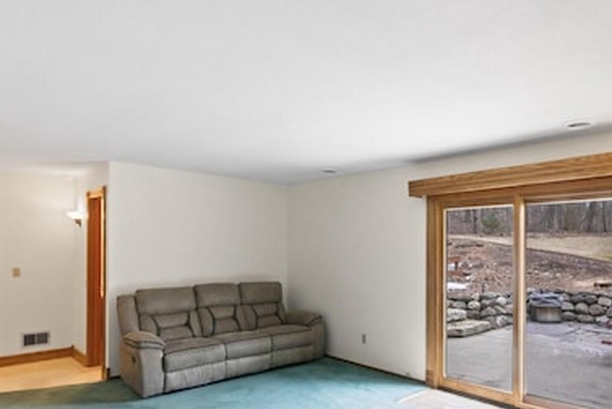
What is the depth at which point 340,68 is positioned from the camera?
2.48 m

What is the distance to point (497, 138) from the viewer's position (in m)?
3.75

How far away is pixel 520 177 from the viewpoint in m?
3.80

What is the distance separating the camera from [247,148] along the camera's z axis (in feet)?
15.0

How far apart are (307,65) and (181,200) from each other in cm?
403

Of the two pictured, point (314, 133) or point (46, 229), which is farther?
point (46, 229)

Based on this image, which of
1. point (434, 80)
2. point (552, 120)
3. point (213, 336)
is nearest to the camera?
point (434, 80)

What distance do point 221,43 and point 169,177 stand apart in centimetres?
400

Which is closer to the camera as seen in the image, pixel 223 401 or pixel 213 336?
pixel 223 401

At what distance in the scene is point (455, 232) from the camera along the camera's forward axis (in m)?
4.65

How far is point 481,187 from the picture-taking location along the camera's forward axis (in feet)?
13.6

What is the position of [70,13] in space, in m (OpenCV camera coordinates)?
(-0.94, -0.77, 2.11)

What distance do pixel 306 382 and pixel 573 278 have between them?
3008mm

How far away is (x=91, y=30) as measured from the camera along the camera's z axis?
7.39 ft

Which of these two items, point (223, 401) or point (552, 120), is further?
point (223, 401)

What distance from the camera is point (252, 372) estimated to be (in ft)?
17.4

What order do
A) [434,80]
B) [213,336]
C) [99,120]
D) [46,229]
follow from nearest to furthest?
1. [434,80]
2. [99,120]
3. [213,336]
4. [46,229]

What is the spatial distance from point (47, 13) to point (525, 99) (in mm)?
2527

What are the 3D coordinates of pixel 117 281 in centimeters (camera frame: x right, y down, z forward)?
(-210, 91, 557)

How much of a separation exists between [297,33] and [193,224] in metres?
4.45

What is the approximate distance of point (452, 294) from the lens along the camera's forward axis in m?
4.62

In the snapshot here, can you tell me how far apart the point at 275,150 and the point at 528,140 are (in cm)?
237

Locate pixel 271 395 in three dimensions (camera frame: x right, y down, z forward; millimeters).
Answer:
(-320, 1938, 4553)
